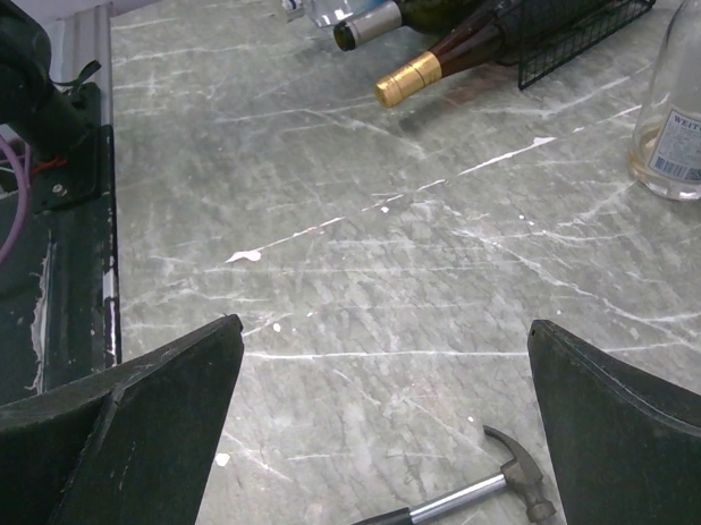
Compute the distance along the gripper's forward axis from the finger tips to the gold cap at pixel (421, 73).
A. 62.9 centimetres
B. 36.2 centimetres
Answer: B. 36.2 centimetres
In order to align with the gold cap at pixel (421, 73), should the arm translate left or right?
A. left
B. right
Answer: B. right
